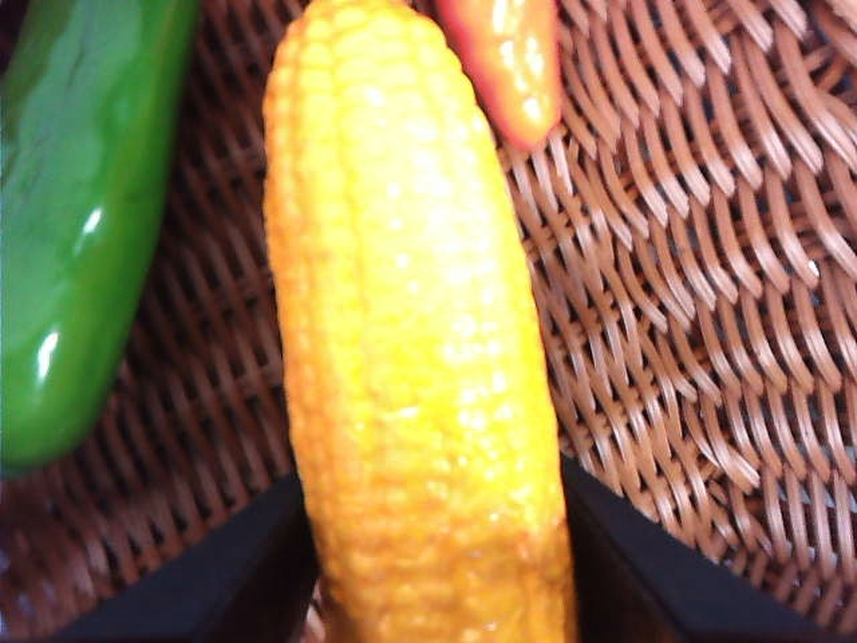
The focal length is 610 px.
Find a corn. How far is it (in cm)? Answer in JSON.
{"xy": [415, 335], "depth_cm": 8.0}
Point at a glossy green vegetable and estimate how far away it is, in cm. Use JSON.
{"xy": [81, 227], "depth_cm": 10.2}
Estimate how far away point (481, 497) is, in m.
0.079
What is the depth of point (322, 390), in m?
0.083
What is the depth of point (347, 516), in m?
0.081
